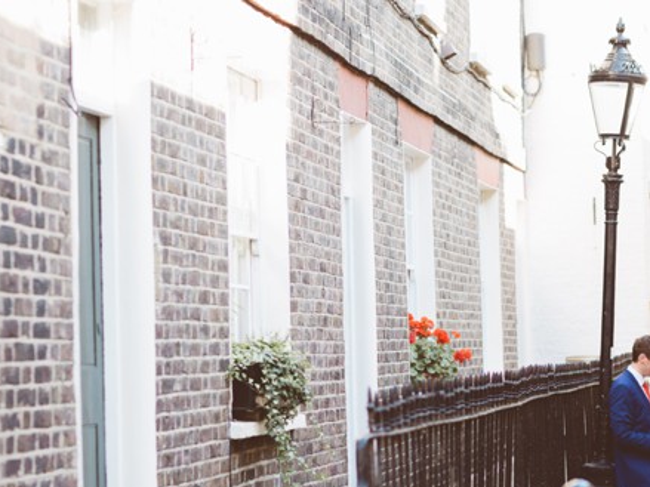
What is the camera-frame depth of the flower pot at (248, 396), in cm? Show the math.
Edge pixels: (250, 365), (250, 421)
True span across the view ≈ 29.3 cm
Span in the image = 421 − 365 = 56 px
Focal length ≈ 1600 px
Distance from the camera = focal length × true span ÷ span in the image = 1600 × 29.3 ÷ 56 = 837.1 cm
